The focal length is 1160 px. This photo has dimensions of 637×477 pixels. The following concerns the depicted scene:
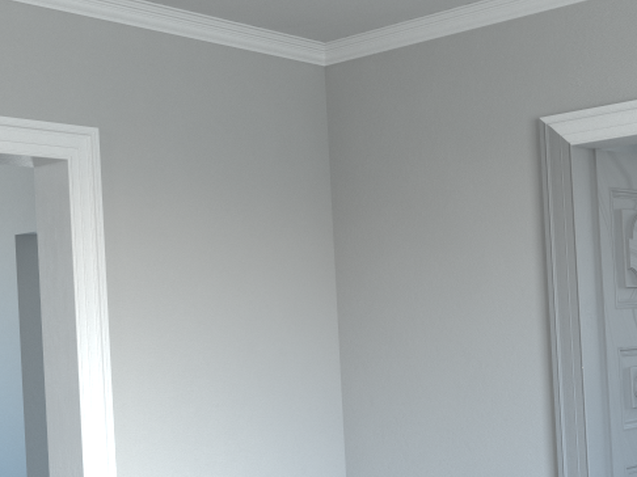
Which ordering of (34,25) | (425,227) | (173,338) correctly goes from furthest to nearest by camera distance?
1. (425,227)
2. (173,338)
3. (34,25)

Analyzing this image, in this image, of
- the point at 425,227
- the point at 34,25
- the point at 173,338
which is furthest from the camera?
the point at 425,227

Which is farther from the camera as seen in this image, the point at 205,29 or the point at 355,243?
the point at 355,243

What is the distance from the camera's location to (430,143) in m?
5.34

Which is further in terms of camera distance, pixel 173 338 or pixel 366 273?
pixel 366 273

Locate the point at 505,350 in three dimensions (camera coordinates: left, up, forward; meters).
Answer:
(-0.82, -0.49, 5.03)

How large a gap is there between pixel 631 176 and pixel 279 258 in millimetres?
1632

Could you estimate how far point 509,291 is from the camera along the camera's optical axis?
198 inches

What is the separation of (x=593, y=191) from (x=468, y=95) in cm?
72

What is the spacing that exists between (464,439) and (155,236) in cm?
164

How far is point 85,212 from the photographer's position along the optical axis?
4.61m

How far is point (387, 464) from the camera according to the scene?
17.9ft

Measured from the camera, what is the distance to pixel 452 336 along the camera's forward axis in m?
5.22

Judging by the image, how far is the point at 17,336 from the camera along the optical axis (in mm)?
7504

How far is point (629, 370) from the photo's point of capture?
16.4 ft

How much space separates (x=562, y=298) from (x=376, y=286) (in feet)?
3.36

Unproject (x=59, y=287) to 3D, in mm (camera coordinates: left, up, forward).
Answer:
(1015, -195, 4600)

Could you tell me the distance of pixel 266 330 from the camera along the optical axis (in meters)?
5.31

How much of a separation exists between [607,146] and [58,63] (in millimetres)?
2263

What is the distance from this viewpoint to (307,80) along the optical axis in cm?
568

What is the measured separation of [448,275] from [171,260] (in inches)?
49.3

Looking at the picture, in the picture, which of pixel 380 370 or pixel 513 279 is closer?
pixel 513 279

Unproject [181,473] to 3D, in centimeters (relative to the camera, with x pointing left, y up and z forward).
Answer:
(58, -99, 485)
